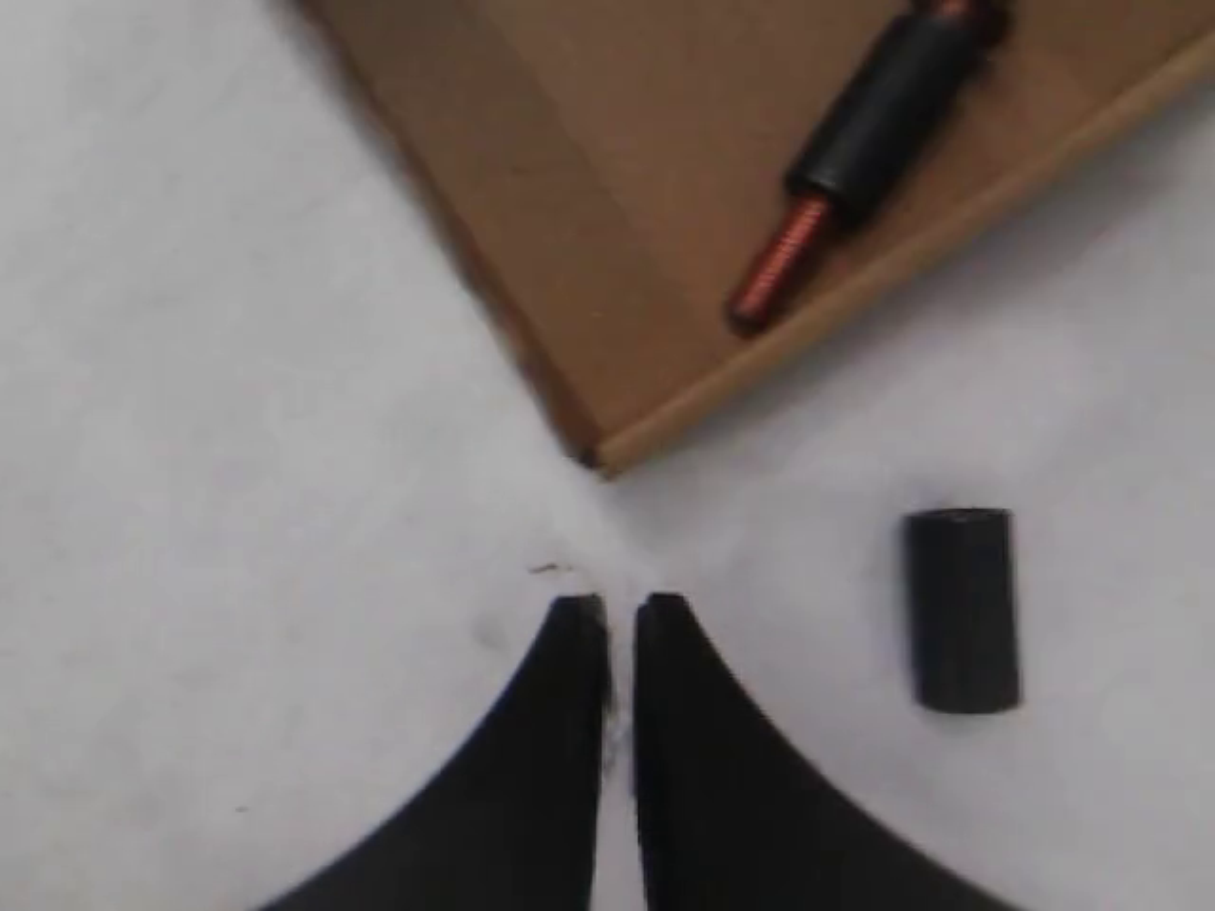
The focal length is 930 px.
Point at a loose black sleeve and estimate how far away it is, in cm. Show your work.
Location: (963, 608)
Edges: (955, 510), (967, 715)
Size in pixels = √((967 - 955)² + (715 - 510)²) = 205 px
Actual size ≈ 3.6 cm
Depth = focal length × actual size / size in pixels = 930 × 3.6 / 205 = 16.3 cm
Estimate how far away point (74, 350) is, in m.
0.185
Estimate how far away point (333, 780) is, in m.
0.181
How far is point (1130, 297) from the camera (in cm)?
17.8
